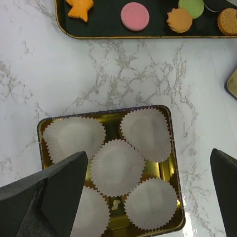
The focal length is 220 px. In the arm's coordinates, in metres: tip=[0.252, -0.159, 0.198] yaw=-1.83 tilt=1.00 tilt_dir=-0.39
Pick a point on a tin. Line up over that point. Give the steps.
Tin: pixel (172, 162)
Where the gripper would land: (127, 154)
Offset right in the picture ≈ 0.064 m
Offset up in the picture ≈ -0.011 m
Picture right, in the arm's axes = (cos(yaw), sin(yaw)) = (cos(-1.83), sin(-1.83)) = (-0.256, -0.967)
Picture up, in the arm's axes = (-sin(yaw), cos(yaw)) = (0.967, -0.256)
Move = offset right · picture right + offset up · picture up = 0.064 · (-0.256, -0.967) + (-0.011) · (0.967, -0.256) = (-0.027, -0.059) m
Target = tip + move = (0.252, -0.159) + (-0.027, -0.059) = (0.225, -0.218) m
Length of the move = √((-0.027)² + (-0.059)²) = 0.065 m
Lined up to begin with (within 0.02 m)? 0.065 ≥ 0.02, so no
